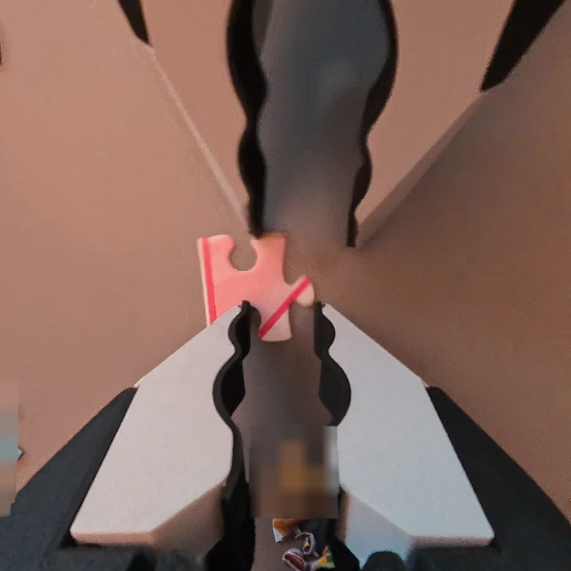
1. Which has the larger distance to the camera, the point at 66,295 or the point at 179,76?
The point at 66,295.
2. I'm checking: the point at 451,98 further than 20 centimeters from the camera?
No.
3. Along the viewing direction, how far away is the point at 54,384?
15.5 centimeters.
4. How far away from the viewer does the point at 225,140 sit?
11.3 centimeters.
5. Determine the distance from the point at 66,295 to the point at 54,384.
3.7 centimeters.
